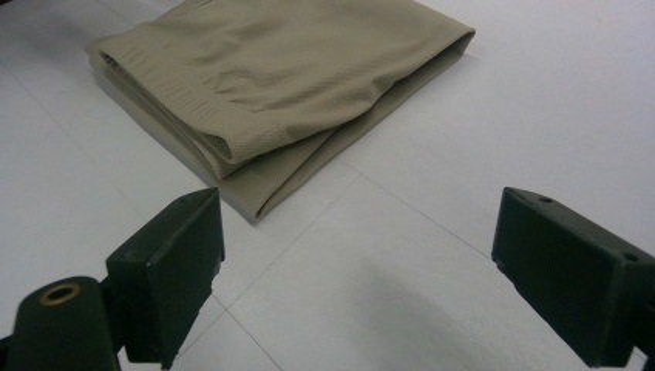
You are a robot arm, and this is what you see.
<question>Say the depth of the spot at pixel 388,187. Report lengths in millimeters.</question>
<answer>The spot at pixel 388,187 is at a depth of 174 millimeters.</answer>
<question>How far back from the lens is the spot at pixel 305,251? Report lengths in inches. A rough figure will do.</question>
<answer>The range from the camera to the spot at pixel 305,251 is 6 inches.</answer>
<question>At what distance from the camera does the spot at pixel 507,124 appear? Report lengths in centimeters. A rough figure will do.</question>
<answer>The estimated depth of the spot at pixel 507,124 from the camera is 19 centimeters.</answer>
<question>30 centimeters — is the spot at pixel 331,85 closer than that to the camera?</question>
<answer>yep</answer>
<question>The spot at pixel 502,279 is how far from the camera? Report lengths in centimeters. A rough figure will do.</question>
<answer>From the lens, the spot at pixel 502,279 is about 14 centimeters away.</answer>
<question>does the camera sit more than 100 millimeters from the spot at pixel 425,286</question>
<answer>yep</answer>
